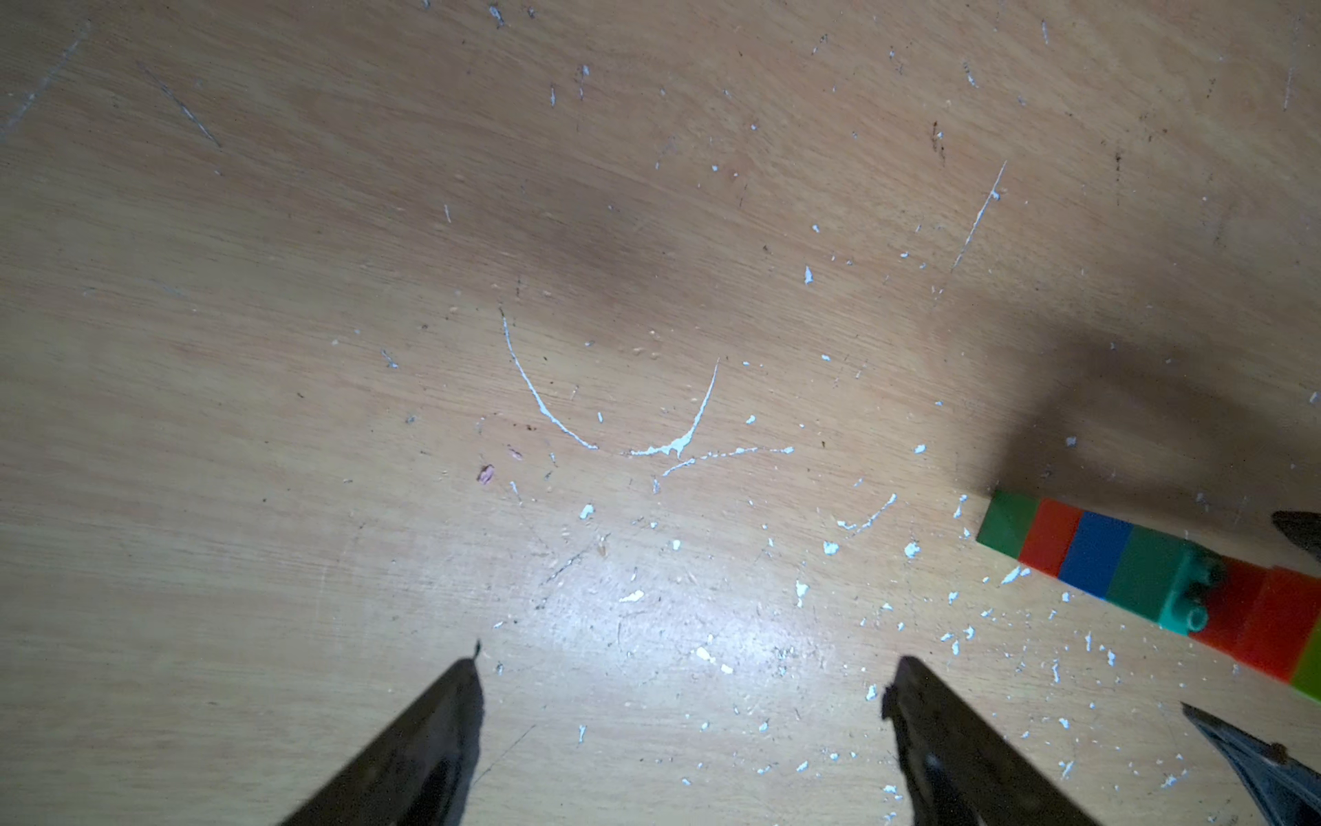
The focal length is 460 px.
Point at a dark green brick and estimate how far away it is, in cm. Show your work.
Location: (1011, 511)
Endpoints: (996, 550), (1018, 494)
Size in pixels = sqrt((1018 - 996)^2 + (550 - 494)^2) = 60 px
Actual size ≈ 3.1 cm
Distance = focal length * actual size / size in pixels = 460 * 3.1 / 60 = 23.8 cm
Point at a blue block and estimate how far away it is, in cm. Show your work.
Location: (1098, 543)
Endpoints: (1080, 588), (1109, 517)
Size in pixels = sqrt((1109 - 1080)^2 + (588 - 517)^2) = 77 px
Actual size ≈ 3.1 cm
Distance = focal length * actual size / size in pixels = 460 * 3.1 / 77 = 18.5 cm
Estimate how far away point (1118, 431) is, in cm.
28.1
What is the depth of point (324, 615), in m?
0.20
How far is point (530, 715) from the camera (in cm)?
22.1
